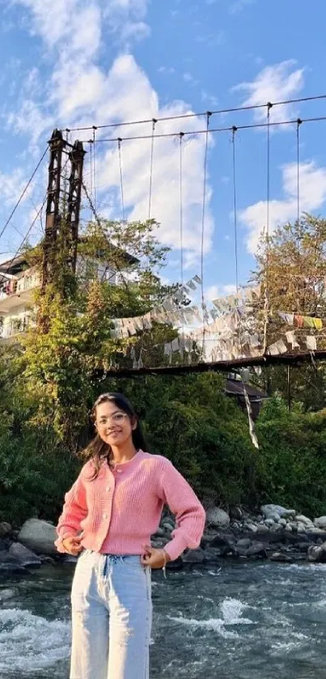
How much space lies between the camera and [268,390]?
25.2 meters

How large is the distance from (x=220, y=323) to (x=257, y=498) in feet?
22.0

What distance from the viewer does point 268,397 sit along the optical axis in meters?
21.7

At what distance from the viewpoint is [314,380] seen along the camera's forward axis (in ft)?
77.9

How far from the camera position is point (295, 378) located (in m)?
24.1

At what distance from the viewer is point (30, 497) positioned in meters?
11.1

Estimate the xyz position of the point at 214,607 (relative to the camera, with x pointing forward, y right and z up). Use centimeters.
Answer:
(718, 61, -316)

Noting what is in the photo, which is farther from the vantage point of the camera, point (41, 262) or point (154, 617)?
point (41, 262)

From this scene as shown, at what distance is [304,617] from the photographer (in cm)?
691

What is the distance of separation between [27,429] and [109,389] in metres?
2.09

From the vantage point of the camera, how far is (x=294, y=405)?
21.1 meters

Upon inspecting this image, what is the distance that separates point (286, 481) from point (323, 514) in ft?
4.09

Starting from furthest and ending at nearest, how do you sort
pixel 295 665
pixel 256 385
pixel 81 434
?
pixel 256 385
pixel 81 434
pixel 295 665

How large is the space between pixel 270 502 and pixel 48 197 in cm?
954

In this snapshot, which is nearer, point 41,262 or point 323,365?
point 41,262

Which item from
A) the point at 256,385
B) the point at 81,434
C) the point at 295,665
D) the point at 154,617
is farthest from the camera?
the point at 256,385

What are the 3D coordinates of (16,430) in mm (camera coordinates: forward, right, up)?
(13047, -3144, -1963)

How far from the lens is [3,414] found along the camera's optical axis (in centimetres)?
1285

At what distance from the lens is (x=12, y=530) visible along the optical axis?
10500 millimetres

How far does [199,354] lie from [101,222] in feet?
30.5

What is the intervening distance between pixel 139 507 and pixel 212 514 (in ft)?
39.0

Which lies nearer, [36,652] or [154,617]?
[36,652]

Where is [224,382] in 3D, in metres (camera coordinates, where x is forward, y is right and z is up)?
(16.61, 1.68, -1.17)
